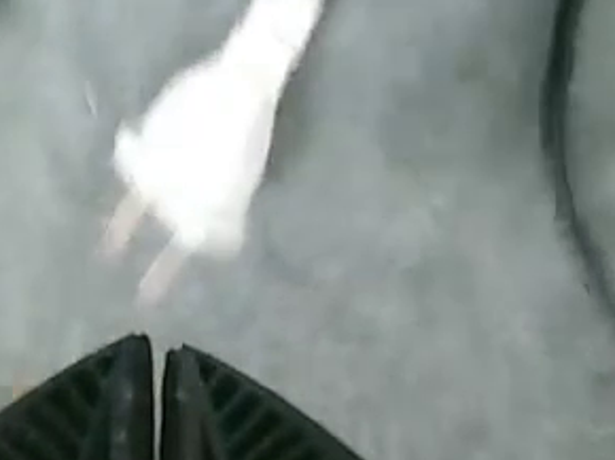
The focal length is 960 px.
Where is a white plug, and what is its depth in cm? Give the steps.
Position in the image: (189, 168)
Endpoints: (154, 105), (270, 145)
Size in pixels = √((270 − 154)² + (145 − 105)²) = 123 px
True size ≈ 2.0 cm
Distance = focal length × true size / size in pixels = 960 × 2.0 / 123 = 15.6 cm
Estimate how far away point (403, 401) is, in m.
0.193
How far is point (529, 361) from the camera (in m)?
0.183
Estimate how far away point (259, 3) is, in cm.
14.5
